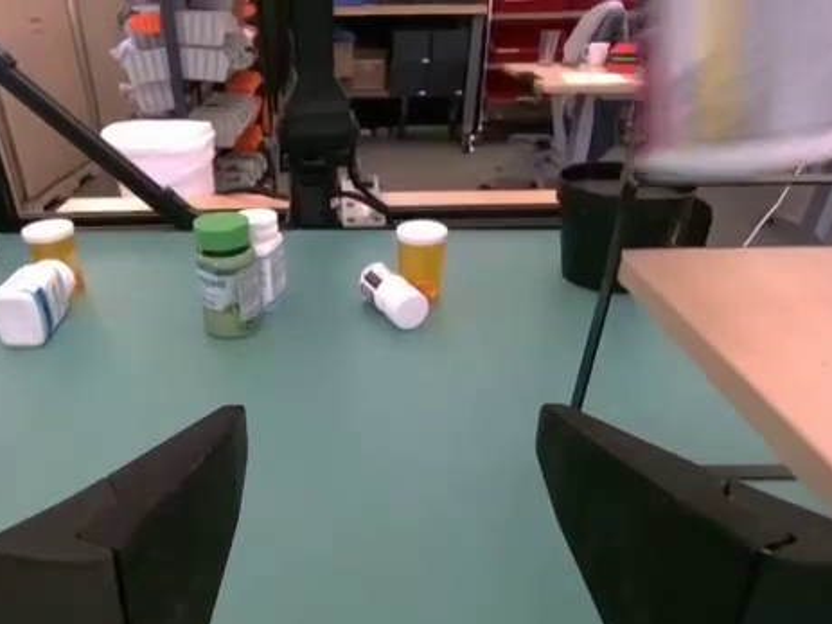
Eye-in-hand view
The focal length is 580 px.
Were the photo reflected across its vertical midline, where would the white-capped bottle @ (266, 236) end up, right or left?

right

For a person standing where the camera is and facing the same way, which hand, right or left, is farther from the green bottle @ (227, 259)?

right

